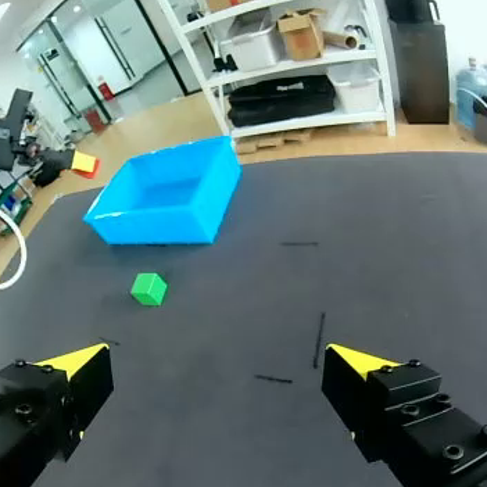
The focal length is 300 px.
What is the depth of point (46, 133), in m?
3.598
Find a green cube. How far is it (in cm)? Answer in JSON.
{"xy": [150, 289], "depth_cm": 35.2}
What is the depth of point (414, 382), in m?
0.063
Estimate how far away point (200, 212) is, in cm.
37.1
